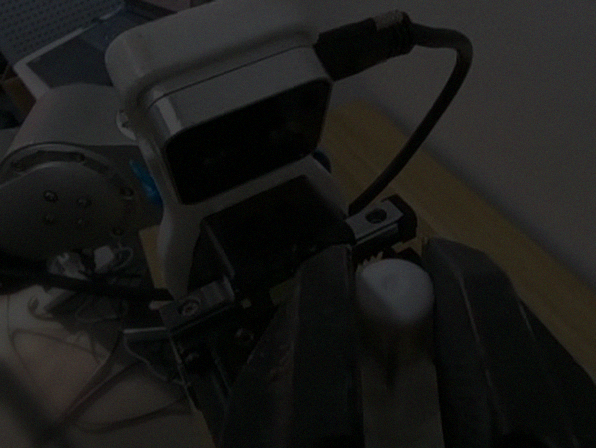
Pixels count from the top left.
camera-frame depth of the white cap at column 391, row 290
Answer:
8.9 centimetres
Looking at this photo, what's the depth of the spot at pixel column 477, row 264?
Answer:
8.7 centimetres
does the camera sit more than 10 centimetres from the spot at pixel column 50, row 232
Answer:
Yep
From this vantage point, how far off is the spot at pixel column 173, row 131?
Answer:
12.8 centimetres
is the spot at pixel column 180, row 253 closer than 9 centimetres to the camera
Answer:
Nope
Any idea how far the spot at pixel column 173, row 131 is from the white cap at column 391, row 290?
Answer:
6.5 centimetres
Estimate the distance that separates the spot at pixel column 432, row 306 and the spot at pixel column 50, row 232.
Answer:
20.3 centimetres
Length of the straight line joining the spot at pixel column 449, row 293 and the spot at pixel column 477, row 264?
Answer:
0.8 centimetres
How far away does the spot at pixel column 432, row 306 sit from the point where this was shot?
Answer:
8.8 centimetres
